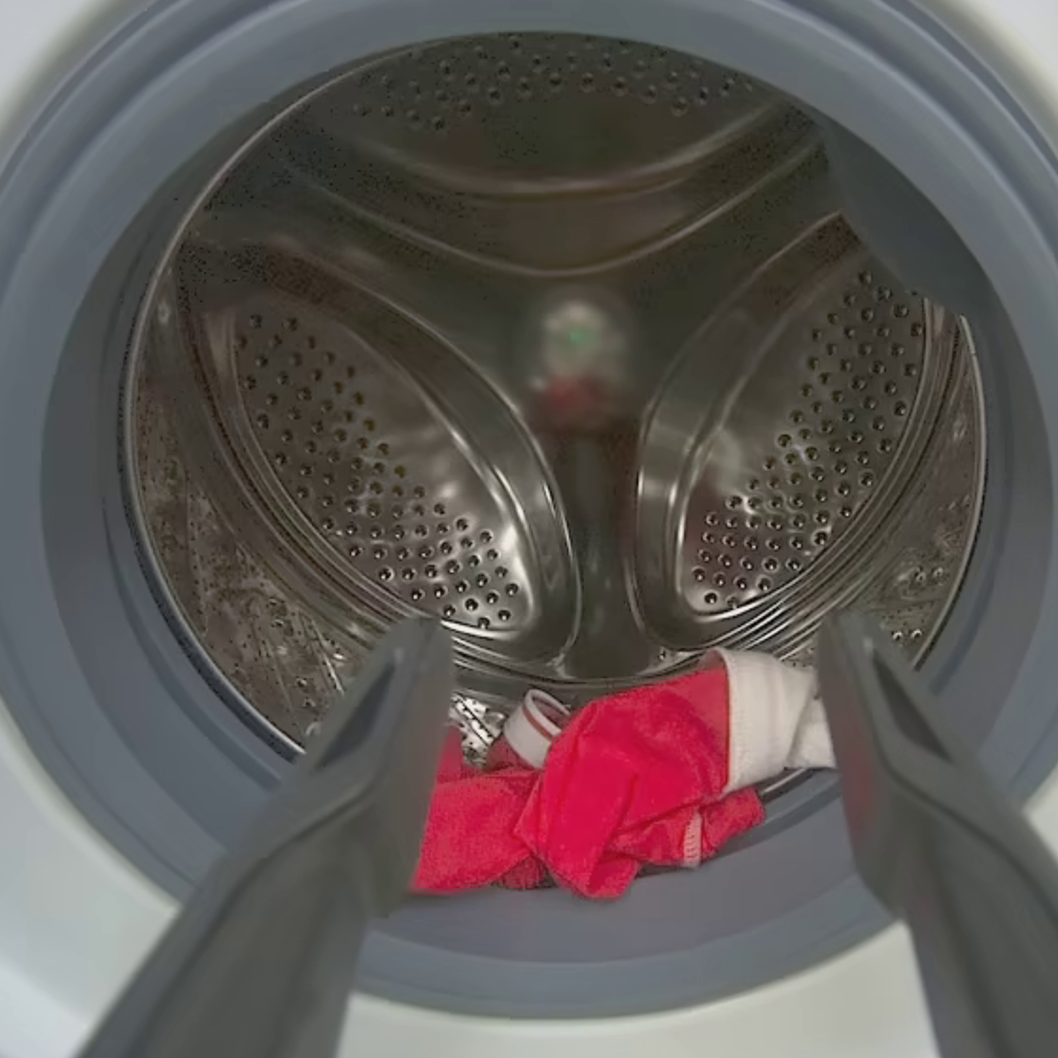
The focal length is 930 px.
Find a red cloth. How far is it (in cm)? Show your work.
Position in the image: (626, 805)
Endpoints: (557, 736), (603, 896)
Size in the image = √((603 - 557)² + (896 - 736)²) = 166 px
True size ≈ 6.2 cm
Distance = focal length × true size / size in the image = 930 × 6.2 / 166 = 34.7 cm
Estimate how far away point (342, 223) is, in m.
0.558
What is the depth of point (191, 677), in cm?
34.0
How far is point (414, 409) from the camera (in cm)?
60.6
